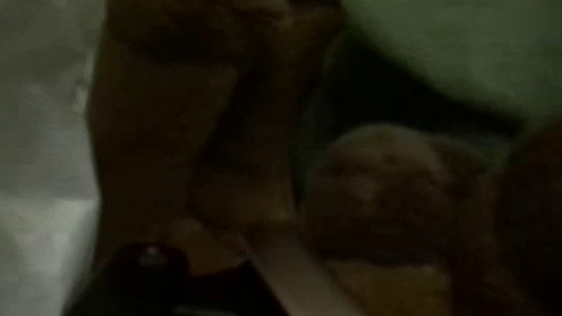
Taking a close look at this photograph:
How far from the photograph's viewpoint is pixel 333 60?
0.502 feet

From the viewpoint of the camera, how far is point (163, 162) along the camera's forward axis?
14.6cm

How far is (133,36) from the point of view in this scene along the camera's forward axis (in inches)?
5.53

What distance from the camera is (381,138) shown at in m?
0.128

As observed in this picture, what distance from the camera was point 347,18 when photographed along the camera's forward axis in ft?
0.485

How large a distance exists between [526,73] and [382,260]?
0.134ft

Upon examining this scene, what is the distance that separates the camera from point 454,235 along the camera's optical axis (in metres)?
0.119

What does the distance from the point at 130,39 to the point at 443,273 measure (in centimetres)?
6.9

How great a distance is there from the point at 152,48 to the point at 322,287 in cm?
5.6

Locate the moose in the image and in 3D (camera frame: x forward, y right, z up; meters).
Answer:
(382, 198), at (0.121, 0.016, -0.006)

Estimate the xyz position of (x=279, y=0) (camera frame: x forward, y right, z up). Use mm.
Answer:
(150, 0, 31)

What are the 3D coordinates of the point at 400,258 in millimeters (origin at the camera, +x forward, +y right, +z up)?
(120, 18, -15)

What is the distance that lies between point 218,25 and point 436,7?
40 mm

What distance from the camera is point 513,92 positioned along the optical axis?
133 mm

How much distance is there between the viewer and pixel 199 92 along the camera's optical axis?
144 mm
